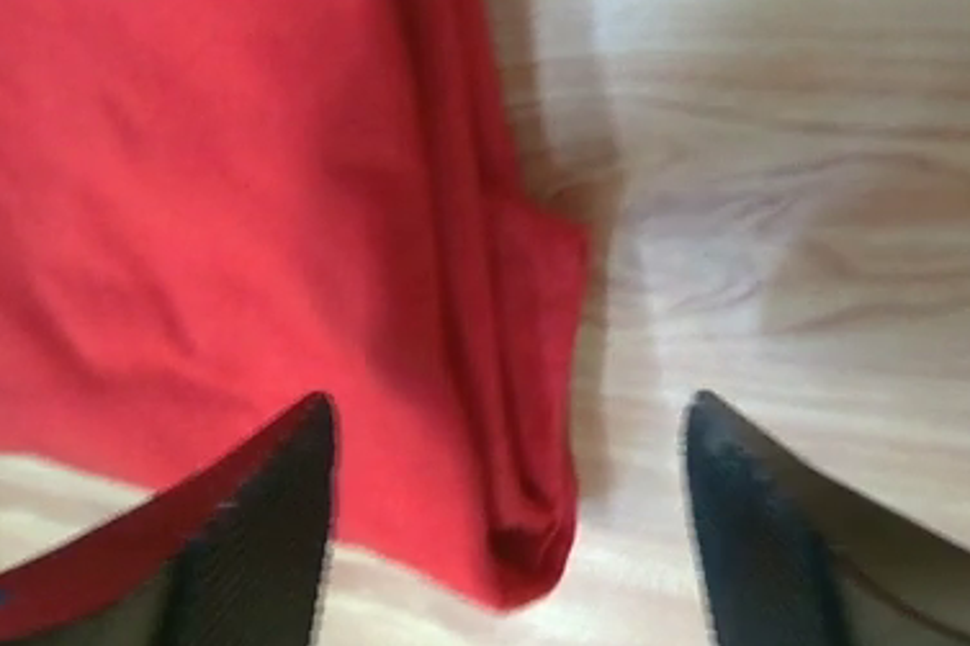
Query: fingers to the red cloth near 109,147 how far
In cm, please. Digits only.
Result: 8.3
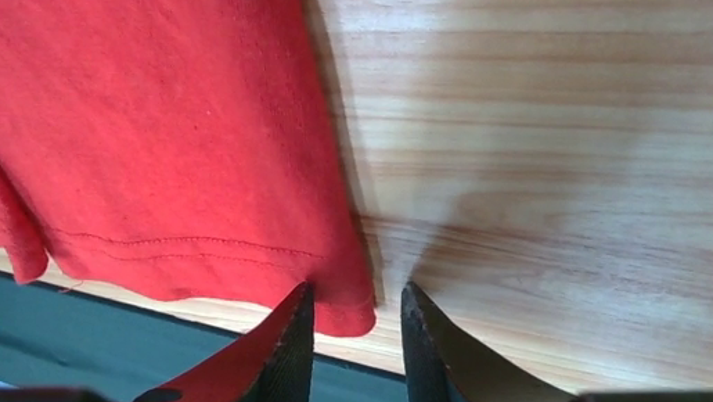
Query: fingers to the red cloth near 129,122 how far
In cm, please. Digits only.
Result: 7.6
